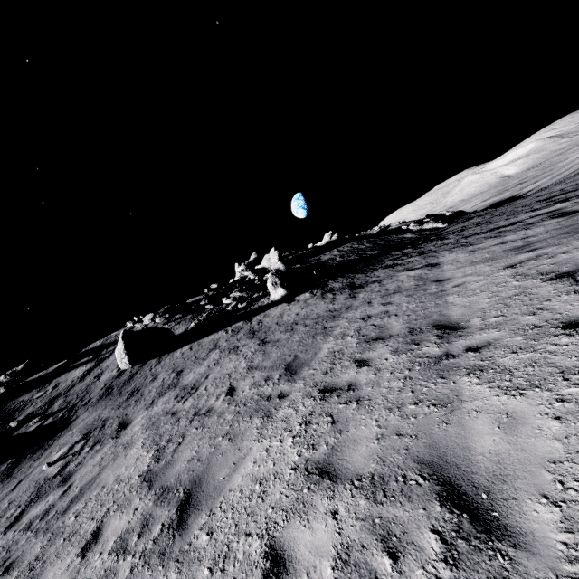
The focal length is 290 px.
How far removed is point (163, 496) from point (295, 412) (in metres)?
2.73

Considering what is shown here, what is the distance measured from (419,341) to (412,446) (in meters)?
3.01

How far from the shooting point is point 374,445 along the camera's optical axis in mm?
3730

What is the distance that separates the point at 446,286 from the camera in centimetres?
880

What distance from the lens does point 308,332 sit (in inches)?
426

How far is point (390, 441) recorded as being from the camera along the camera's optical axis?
3.66 meters

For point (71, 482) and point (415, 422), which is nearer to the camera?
point (415, 422)

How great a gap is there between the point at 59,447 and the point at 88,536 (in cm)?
694

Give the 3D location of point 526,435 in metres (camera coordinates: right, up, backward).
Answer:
(2.29, -1.41, -2.79)

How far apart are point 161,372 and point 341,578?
513 inches

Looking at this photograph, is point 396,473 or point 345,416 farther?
point 345,416

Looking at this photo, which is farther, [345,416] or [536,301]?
[536,301]

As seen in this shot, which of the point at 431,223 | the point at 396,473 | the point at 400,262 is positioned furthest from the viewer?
the point at 431,223

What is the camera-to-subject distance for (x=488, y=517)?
2309 millimetres

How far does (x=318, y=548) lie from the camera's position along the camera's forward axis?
9.25 feet

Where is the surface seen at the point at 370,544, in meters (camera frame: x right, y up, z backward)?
(0.73, -2.28, -2.59)

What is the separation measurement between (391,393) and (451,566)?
2.66m

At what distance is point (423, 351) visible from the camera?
5.55m

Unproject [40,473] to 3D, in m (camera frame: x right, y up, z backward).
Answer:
(-7.67, -5.66, -8.91)

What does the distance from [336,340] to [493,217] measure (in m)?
16.7

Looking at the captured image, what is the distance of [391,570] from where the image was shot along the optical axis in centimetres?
231

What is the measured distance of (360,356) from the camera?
6.77 meters

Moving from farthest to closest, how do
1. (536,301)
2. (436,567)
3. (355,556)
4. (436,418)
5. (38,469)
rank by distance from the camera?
(38,469) → (536,301) → (436,418) → (355,556) → (436,567)
